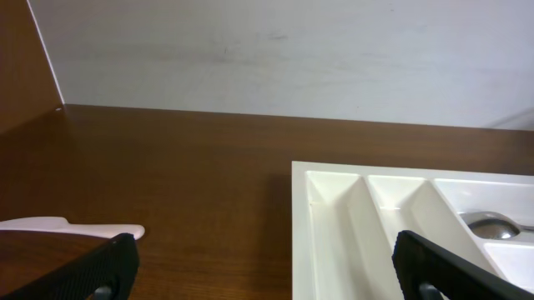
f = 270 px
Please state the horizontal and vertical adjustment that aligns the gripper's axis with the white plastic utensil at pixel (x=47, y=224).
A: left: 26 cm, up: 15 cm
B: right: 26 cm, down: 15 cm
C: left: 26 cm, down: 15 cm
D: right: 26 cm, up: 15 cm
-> C
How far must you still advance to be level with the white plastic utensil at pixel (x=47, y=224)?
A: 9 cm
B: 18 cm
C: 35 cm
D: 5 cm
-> B
